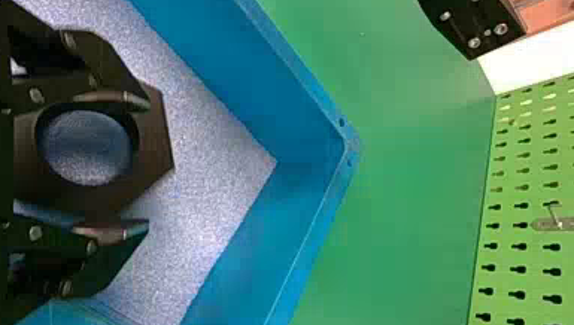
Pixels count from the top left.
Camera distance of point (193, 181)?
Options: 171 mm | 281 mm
281 mm
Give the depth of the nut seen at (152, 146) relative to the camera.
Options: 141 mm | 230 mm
230 mm
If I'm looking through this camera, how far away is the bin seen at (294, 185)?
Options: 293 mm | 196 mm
293 mm
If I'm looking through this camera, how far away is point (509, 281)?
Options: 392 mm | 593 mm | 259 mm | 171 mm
593 mm
